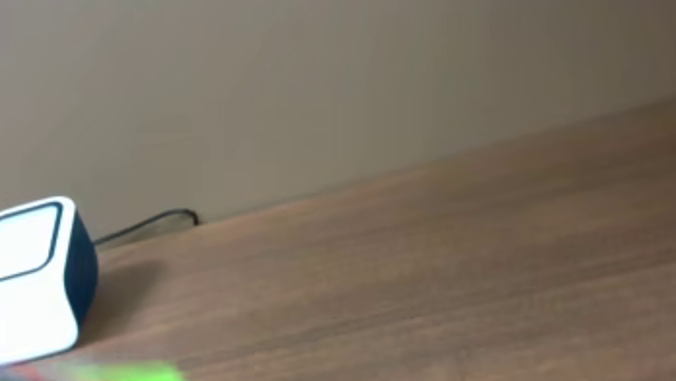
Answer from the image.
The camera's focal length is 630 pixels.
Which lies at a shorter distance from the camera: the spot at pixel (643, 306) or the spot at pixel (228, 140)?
The spot at pixel (643, 306)
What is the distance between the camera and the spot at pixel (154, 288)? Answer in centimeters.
Around 53.7 cm
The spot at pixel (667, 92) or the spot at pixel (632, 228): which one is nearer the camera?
The spot at pixel (632, 228)
